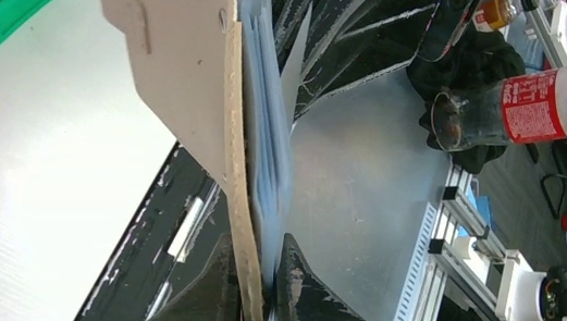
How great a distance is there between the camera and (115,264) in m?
0.442

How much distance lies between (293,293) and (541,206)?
13.687ft

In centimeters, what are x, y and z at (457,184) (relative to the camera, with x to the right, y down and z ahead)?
(33.4, 4.7, 91.7)

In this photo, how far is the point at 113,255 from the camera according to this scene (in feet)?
1.448

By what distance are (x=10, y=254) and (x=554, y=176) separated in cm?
440.5

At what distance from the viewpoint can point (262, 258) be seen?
0.108 m

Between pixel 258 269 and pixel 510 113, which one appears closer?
pixel 258 269

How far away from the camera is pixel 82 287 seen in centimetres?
41.8

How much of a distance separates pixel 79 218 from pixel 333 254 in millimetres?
359

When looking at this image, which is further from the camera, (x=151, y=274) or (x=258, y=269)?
(x=151, y=274)

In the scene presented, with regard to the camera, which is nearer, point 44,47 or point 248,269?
point 248,269

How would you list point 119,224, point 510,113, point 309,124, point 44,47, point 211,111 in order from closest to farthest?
point 211,111 < point 44,47 < point 119,224 < point 309,124 < point 510,113

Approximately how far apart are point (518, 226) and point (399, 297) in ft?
9.762

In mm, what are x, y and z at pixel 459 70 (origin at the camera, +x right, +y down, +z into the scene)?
(310, -158, 848)

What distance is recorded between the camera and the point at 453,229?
0.901 m

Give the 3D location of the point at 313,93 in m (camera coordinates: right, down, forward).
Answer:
(0.010, -0.023, 0.163)

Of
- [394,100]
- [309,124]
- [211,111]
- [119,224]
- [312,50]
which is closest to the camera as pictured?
[211,111]

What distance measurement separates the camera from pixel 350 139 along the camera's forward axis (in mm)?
713

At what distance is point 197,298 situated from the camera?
9.0 centimetres

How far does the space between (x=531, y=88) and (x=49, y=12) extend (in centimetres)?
64.9

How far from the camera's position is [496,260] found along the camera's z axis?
3.316 ft

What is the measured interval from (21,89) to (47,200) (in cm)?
9.9

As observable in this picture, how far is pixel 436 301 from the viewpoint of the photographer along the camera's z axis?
0.841 metres
